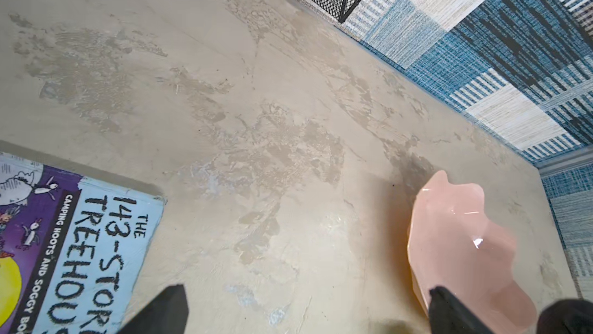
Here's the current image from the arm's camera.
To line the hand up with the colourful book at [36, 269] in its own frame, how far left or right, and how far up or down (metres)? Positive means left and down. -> [0.184, 0.069]
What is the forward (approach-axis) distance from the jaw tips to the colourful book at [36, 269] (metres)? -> 0.074
